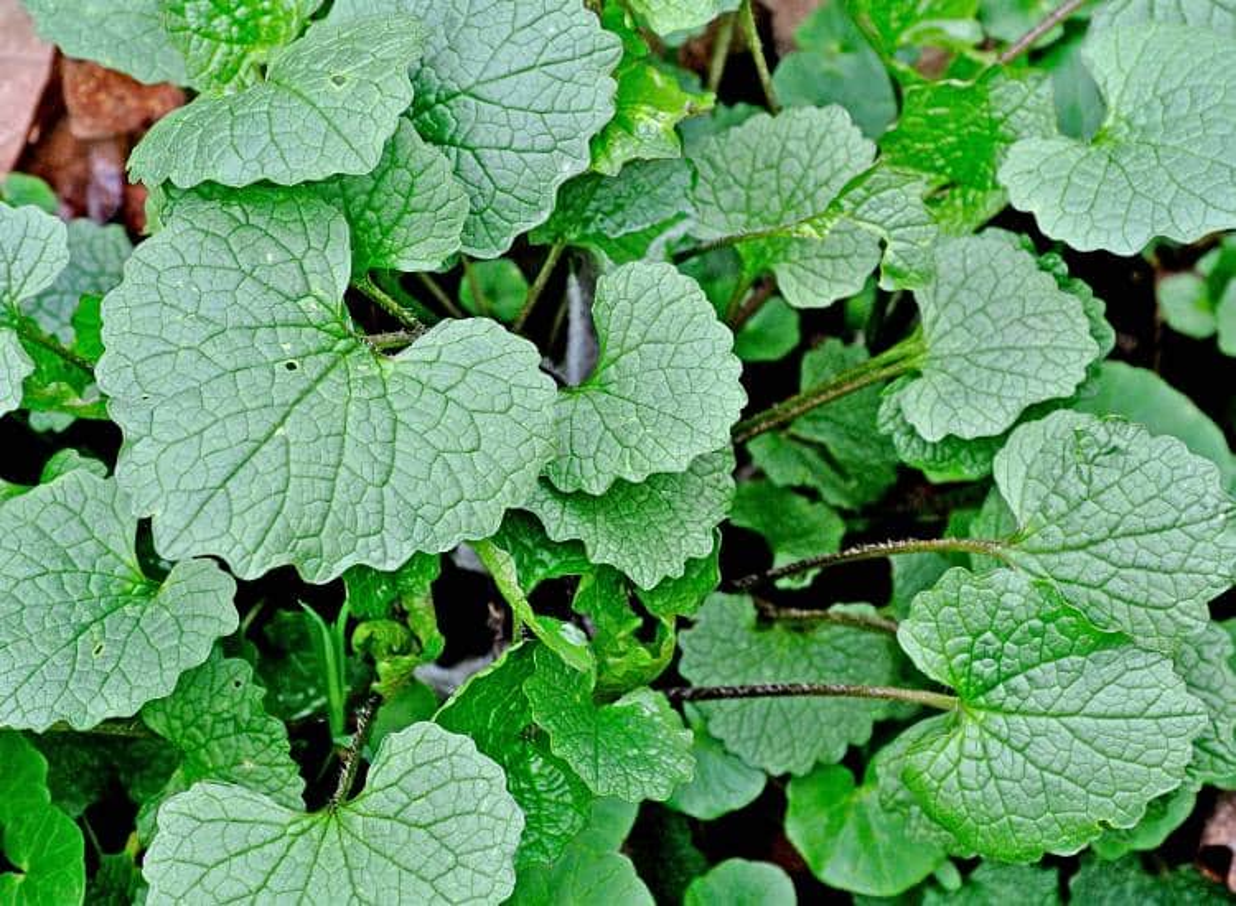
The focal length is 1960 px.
the green stem @ (813, 692) depth from viewpoint = 311 millimetres
farthest of the reddish brown bark piece @ (112, 101) and the green leaf @ (305, 404) = the reddish brown bark piece
farther of the spot at (1124, 294) and the spot at (961, 308) = the spot at (1124, 294)
